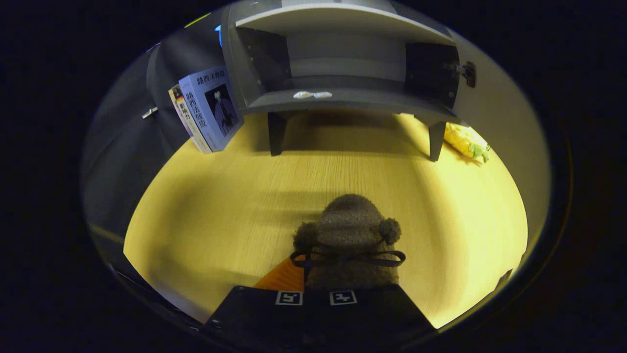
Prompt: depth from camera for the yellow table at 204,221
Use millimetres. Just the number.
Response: 213

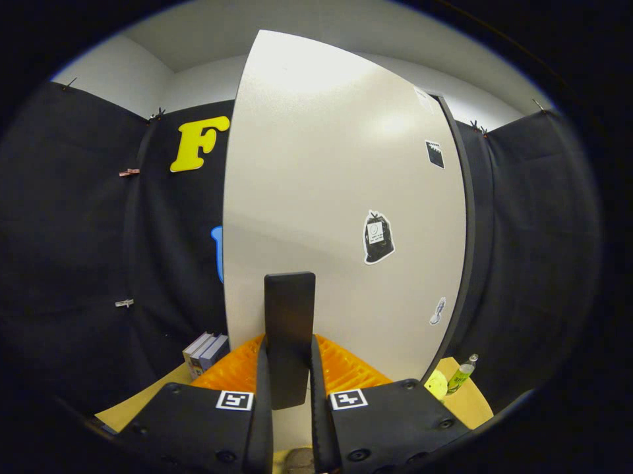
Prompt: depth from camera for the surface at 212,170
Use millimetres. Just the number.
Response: 782

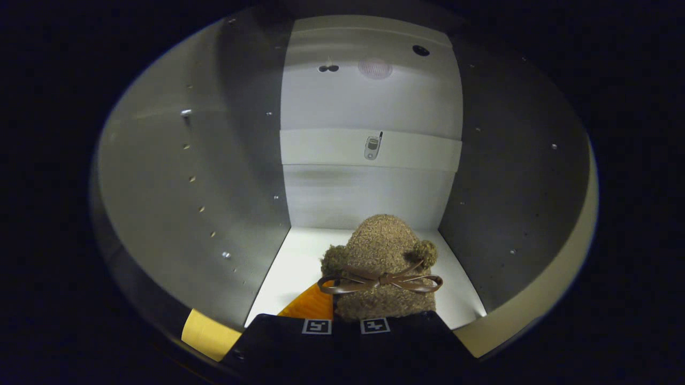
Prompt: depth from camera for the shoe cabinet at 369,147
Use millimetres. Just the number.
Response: 282

